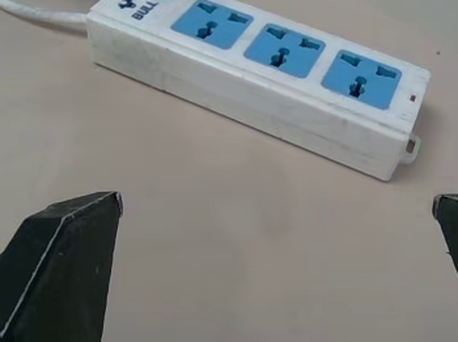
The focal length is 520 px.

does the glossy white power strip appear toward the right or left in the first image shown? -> left
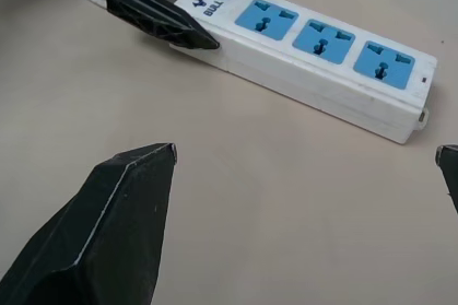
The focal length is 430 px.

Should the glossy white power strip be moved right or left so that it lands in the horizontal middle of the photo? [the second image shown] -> left
